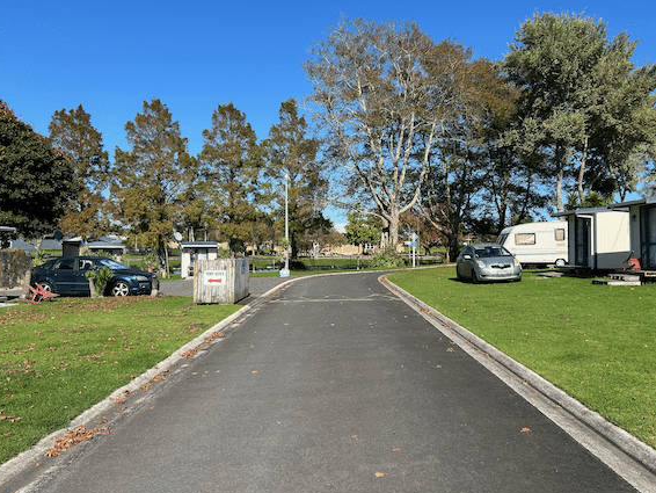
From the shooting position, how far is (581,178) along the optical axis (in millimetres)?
42242

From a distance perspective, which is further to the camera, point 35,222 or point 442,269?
point 442,269

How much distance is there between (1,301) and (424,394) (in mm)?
16833

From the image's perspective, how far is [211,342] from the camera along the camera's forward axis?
399 inches

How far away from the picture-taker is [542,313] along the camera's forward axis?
475 inches

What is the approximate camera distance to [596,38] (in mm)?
38043

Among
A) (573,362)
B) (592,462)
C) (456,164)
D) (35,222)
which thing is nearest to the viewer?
(592,462)

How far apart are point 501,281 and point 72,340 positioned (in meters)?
17.4

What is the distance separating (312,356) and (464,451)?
4.31m

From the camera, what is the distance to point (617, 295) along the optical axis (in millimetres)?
15193

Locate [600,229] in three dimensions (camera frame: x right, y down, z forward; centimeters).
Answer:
(1164, -74, 2159)

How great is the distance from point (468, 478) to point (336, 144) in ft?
139

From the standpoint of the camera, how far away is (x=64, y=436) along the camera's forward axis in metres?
4.87

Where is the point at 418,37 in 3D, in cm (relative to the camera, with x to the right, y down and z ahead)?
(755, -1730, 4213)

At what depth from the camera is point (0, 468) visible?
416 centimetres

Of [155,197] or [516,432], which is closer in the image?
[516,432]

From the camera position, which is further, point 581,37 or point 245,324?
point 581,37

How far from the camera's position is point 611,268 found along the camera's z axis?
21.6 m

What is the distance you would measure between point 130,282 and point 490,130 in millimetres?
38334

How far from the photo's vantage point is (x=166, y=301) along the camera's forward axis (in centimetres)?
1803

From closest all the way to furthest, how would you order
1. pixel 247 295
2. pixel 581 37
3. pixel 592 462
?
pixel 592 462 → pixel 247 295 → pixel 581 37

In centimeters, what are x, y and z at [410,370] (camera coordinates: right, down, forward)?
(118, 176, 729)

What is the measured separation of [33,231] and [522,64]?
35.6 meters
